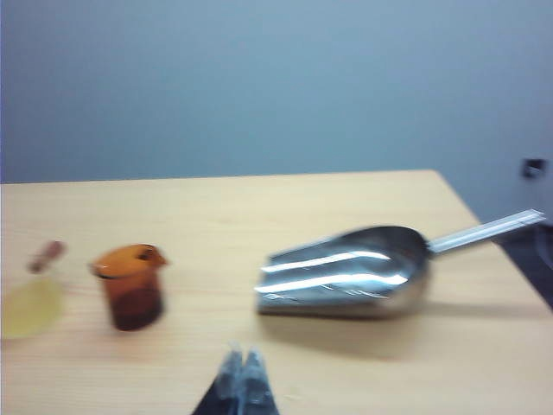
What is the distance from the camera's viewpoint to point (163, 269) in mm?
455

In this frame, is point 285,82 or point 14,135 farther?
point 14,135

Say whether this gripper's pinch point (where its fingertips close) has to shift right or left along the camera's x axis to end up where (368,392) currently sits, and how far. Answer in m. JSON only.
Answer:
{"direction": "right", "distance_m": 0.072}

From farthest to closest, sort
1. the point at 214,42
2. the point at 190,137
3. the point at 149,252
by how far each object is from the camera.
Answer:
1. the point at 190,137
2. the point at 214,42
3. the point at 149,252

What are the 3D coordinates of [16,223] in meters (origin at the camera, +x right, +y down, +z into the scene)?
(-0.398, 0.026, 0.593)

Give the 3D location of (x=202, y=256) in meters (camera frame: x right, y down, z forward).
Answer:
(-0.095, 0.061, 0.475)

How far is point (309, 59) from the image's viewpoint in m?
1.612

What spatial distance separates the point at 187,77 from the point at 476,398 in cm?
161.2

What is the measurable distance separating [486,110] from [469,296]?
1.587 meters

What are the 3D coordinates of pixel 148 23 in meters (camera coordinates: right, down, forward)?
(-0.526, -0.720, 1.560)

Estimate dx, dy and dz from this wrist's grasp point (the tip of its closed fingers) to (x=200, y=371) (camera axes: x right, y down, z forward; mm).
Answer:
(-55, 93, 216)

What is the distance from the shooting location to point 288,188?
2.191 feet

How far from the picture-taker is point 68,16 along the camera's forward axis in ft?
5.089

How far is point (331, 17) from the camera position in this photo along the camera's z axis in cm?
154.7

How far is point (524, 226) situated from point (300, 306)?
0.693ft

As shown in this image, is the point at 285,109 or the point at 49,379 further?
the point at 285,109

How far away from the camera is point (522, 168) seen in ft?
5.987

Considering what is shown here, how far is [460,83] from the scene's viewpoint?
1661 millimetres

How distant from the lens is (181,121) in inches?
67.68

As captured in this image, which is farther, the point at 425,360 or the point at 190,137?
the point at 190,137

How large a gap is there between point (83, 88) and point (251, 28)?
0.755 metres

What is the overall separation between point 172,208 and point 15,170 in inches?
65.30

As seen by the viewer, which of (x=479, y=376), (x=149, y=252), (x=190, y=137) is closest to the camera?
(x=479, y=376)

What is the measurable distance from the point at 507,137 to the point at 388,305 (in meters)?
1.751

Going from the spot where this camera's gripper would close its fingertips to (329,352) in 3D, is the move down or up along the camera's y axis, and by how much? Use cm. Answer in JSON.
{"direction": "down", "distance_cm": 8.3}

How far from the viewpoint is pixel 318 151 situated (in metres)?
1.776

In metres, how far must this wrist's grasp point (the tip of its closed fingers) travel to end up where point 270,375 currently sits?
0.230
